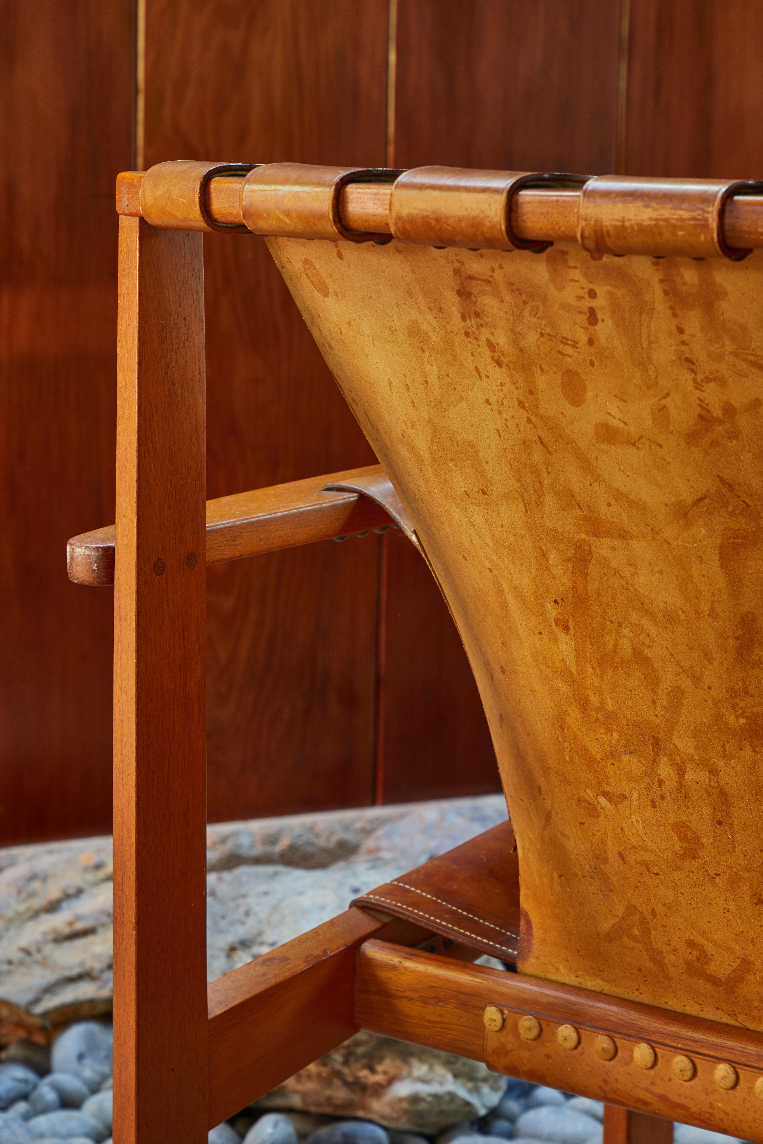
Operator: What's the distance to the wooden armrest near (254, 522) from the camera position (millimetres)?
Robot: I'd say 1244 millimetres.
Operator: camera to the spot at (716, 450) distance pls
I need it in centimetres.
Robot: About 99.3 centimetres.
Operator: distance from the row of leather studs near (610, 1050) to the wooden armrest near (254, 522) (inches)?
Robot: 15.5 inches
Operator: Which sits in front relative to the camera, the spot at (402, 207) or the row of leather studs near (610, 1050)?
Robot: Going with the spot at (402, 207).
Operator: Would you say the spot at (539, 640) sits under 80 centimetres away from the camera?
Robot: No
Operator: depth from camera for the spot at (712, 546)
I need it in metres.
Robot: It's 1.021 metres away.
